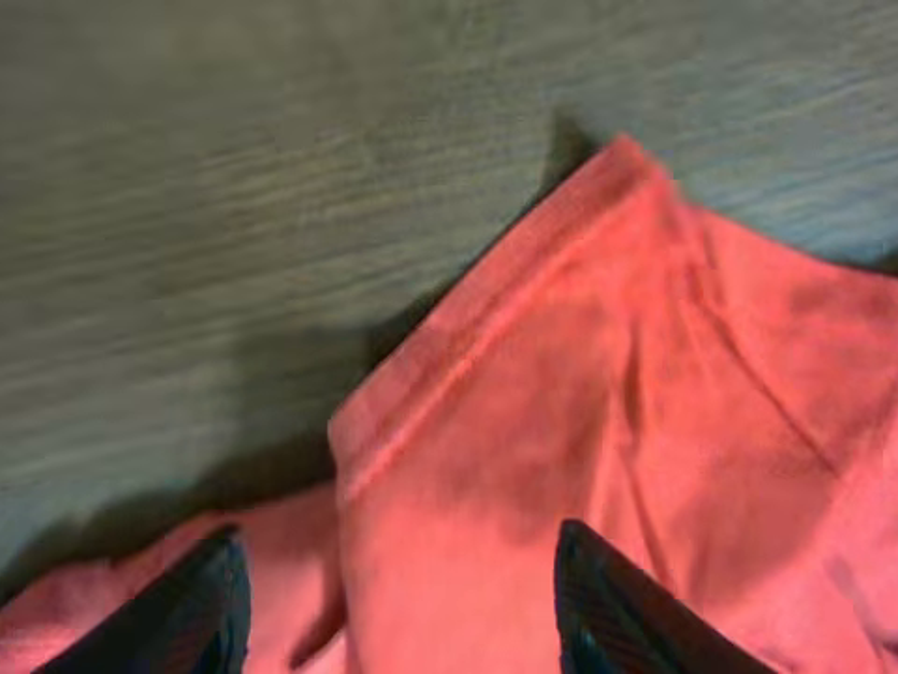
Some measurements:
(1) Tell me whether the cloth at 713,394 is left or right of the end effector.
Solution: My answer: right.
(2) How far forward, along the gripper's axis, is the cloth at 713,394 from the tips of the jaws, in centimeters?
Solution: 6.8 cm from the fingertips.
